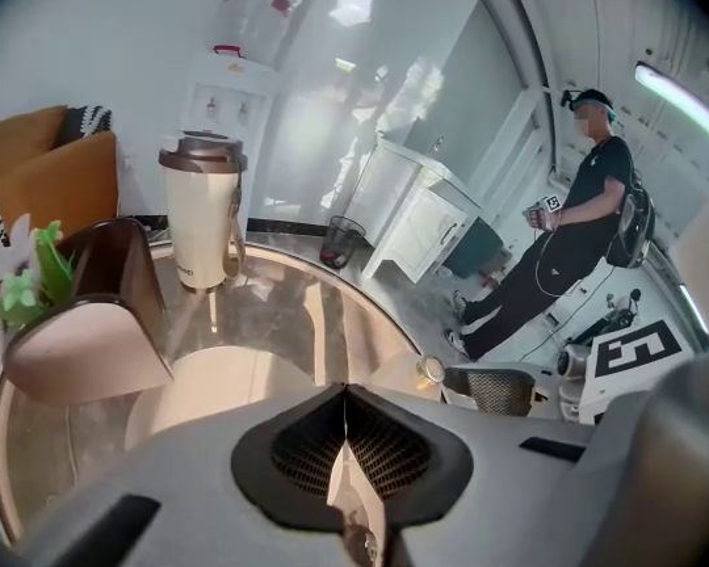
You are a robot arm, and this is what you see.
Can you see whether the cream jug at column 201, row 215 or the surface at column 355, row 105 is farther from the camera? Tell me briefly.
Farther: the surface at column 355, row 105

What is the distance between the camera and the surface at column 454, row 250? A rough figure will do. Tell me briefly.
Estimated at 1.98 meters.

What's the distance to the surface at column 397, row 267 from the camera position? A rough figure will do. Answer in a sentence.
I'd estimate 1.65 meters.

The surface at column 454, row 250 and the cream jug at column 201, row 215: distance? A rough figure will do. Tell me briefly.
roughly 2.21 meters

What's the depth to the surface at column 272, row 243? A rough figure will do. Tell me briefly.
1.16 meters from the camera.

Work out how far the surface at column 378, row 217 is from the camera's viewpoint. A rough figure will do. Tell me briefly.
Somewhere near 1.20 meters.

